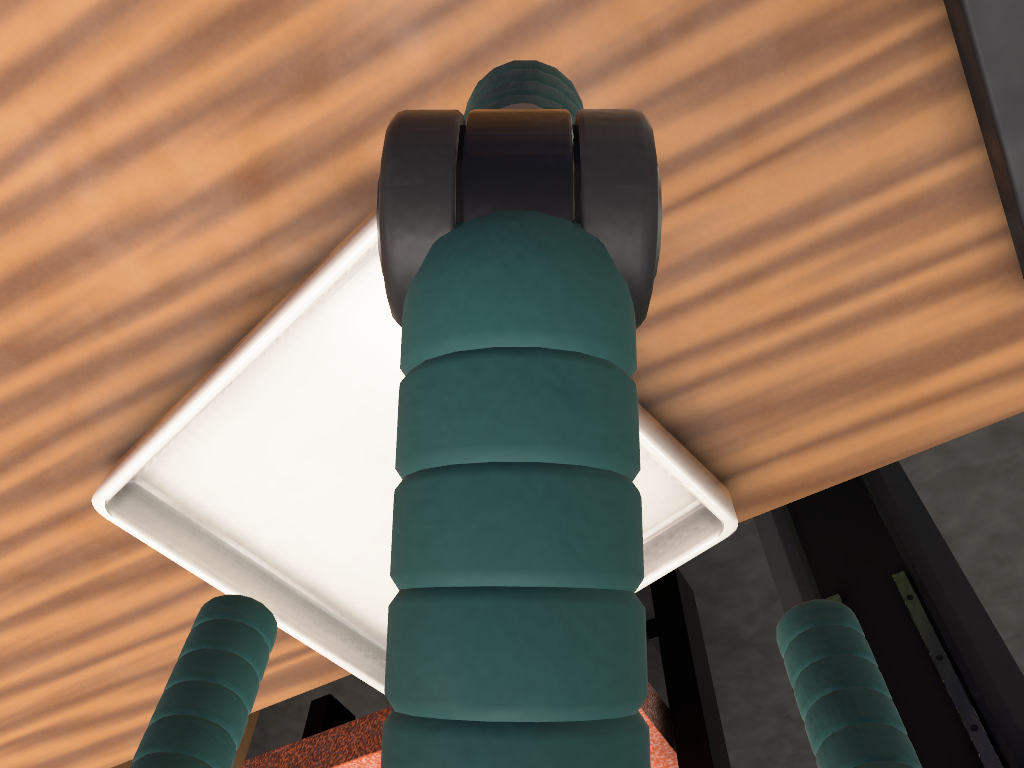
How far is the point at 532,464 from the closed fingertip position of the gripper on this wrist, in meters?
0.091

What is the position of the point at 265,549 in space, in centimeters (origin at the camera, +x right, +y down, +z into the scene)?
(-12.8, 8.6, 43.5)

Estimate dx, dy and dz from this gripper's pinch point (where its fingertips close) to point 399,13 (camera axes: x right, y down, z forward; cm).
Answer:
(-4.2, -14.7, 16.5)

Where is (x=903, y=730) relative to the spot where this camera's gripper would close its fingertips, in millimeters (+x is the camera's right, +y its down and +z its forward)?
(56, 35, -7)

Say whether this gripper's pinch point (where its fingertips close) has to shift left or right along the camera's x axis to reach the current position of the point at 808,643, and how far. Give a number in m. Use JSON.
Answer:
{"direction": "right", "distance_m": 0.046}

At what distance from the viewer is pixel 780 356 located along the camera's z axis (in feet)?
1.214

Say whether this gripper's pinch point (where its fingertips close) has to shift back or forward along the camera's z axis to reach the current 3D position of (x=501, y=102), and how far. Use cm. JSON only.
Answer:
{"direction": "back", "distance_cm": 5.3}

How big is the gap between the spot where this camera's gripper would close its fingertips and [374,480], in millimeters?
287

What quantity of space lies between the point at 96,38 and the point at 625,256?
322mm

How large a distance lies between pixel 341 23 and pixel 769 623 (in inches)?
58.51

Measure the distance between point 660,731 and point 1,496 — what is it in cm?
77.1

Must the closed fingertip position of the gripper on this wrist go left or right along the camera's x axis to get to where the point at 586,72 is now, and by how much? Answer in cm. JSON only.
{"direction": "right", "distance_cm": 2.5}

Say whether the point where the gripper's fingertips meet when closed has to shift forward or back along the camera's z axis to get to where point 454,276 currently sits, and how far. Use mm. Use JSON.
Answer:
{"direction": "back", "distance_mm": 87}

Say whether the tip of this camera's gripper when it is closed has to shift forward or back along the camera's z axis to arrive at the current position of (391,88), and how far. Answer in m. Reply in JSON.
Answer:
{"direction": "forward", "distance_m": 0.179}

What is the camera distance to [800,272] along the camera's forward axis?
34.8 centimetres

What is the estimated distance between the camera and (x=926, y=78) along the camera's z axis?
30.5 cm

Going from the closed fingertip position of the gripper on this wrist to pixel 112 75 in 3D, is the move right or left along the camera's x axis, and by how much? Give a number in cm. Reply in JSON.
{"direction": "left", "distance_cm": 15.0}

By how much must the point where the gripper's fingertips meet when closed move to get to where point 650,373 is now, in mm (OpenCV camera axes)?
(60, -21, 245)

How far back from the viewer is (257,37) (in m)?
0.302

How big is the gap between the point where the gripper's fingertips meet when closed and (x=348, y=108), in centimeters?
22.8
